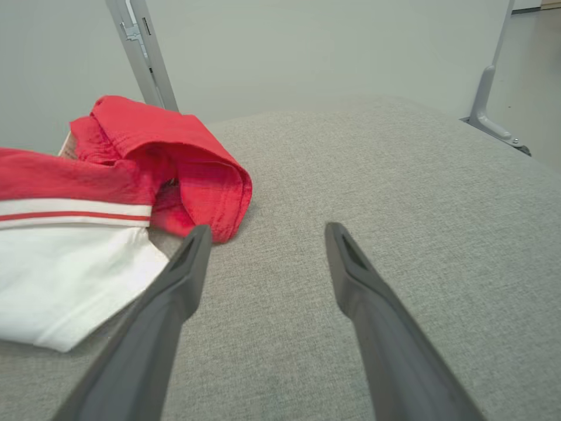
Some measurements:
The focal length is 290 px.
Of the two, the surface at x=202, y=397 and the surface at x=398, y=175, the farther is the surface at x=398, y=175.
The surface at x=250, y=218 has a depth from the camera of 0.25 m.
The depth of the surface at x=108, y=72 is 0.63 m.
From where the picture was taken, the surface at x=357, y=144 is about 0.34 m away.
